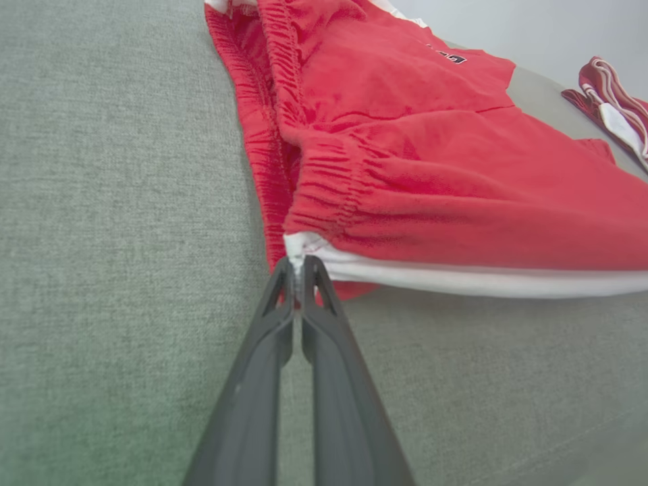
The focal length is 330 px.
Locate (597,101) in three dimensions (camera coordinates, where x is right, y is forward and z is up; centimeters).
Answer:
(34.7, 43.7, 18.0)

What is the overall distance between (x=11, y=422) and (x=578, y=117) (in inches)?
22.27

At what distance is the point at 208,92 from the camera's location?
0.550 feet

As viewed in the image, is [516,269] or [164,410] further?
[516,269]

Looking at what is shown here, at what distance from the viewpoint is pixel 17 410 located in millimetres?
79

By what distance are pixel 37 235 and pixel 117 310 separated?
3.8 cm

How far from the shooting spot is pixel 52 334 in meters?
0.090

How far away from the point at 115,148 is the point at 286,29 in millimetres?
119

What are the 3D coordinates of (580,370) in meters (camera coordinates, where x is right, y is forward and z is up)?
(0.138, 0.179, -0.069)

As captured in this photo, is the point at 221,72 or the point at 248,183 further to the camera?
the point at 221,72

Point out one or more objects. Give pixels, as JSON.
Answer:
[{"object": "garment", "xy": [435, 196]}]

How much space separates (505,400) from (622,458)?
83mm

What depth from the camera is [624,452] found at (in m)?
0.167

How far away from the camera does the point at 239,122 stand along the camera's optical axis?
0.164 metres

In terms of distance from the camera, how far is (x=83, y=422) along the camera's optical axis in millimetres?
84

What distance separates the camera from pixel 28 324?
89 millimetres

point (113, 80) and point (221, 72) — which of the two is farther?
point (221, 72)

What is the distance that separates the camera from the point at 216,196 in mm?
136
